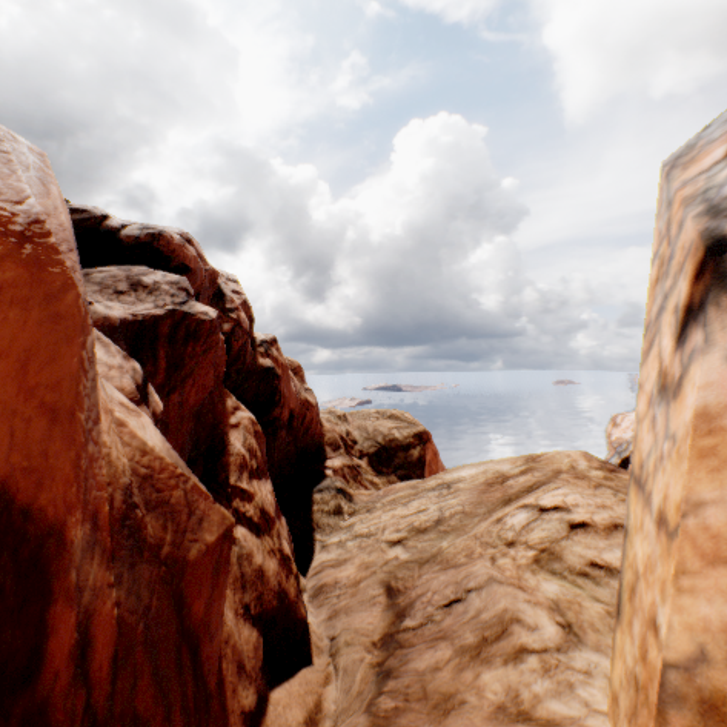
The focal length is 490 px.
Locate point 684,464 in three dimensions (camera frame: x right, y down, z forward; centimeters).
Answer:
(320, 99, 530)

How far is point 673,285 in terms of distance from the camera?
694cm

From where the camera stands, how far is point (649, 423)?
704 cm

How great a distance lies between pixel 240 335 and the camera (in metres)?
18.7

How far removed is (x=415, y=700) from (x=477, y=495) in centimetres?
836

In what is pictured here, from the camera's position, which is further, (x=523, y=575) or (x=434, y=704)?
(x=523, y=575)

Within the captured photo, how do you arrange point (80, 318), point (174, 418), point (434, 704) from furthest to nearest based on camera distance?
point (174, 418), point (434, 704), point (80, 318)

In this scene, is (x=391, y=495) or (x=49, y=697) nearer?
(x=49, y=697)

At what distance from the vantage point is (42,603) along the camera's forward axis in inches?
59.4

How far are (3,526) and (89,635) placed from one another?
54 centimetres

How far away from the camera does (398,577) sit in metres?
13.1

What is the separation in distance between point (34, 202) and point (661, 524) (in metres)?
6.45

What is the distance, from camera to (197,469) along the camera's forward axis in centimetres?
1214

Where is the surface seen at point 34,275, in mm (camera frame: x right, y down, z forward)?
(-1246, -332, 1750)

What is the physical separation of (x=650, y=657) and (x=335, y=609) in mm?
9069

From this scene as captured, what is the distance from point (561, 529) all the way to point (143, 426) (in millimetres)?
11246

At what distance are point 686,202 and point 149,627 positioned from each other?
817 centimetres

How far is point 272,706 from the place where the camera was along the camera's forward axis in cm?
884

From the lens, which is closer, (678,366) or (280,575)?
(678,366)

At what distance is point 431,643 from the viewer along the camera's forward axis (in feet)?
31.0

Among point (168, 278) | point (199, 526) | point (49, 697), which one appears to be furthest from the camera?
point (168, 278)

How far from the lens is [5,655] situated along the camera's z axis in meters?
1.38

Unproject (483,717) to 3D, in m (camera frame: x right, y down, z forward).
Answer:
(1.55, 4.67, 7.16)
